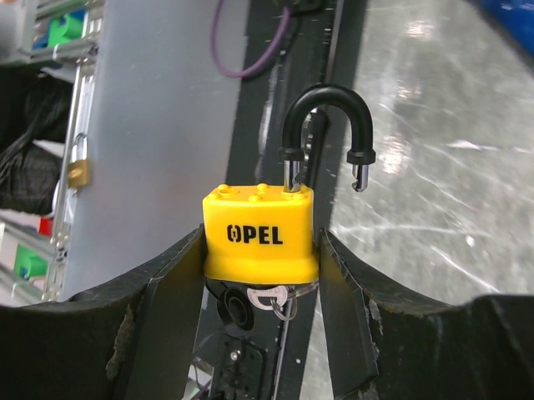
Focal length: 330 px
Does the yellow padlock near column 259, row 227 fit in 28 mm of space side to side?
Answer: no
